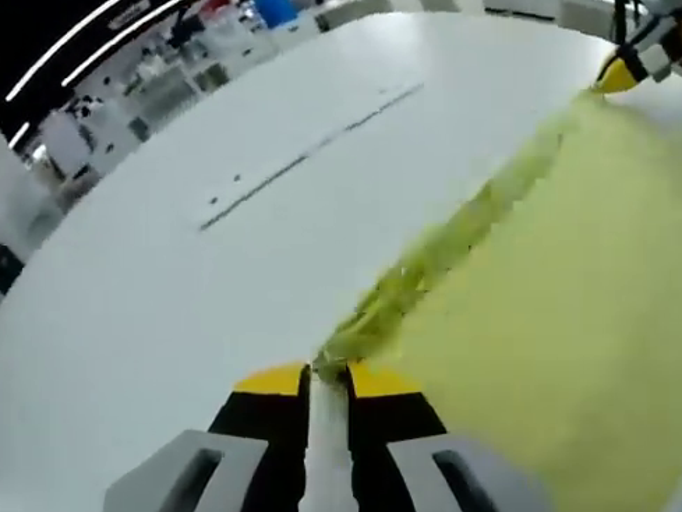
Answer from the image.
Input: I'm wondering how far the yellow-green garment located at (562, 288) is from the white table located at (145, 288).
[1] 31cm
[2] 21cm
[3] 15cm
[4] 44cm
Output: [1]
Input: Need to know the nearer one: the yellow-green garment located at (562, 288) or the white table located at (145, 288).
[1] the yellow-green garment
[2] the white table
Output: [1]
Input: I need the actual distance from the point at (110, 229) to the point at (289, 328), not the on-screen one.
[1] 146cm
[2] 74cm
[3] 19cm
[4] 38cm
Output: [4]
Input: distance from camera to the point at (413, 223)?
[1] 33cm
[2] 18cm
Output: [2]
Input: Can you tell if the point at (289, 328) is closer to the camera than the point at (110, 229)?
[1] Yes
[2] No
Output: [1]
